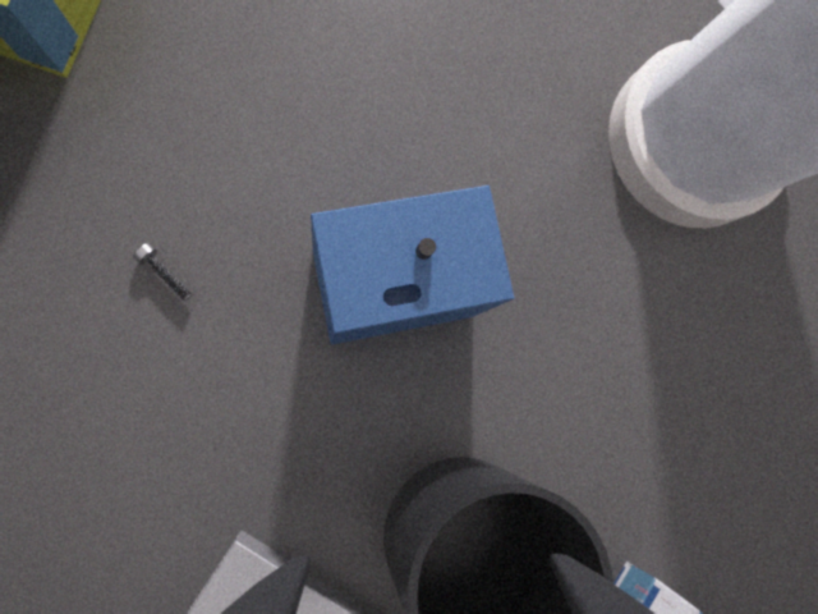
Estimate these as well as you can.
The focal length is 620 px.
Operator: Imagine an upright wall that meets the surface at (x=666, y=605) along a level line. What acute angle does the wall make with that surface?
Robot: roughly 90 deg
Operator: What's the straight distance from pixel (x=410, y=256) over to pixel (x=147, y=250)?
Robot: roughly 11.8 cm
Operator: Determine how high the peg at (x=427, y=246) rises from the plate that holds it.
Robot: roughly 0.8 cm
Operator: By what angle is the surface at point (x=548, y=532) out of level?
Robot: roughly 90 deg
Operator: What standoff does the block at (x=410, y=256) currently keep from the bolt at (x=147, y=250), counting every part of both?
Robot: roughly 5.4 cm
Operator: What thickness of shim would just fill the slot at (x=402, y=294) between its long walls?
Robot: roughly 0.7 cm
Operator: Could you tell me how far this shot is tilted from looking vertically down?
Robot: roughly 11 deg
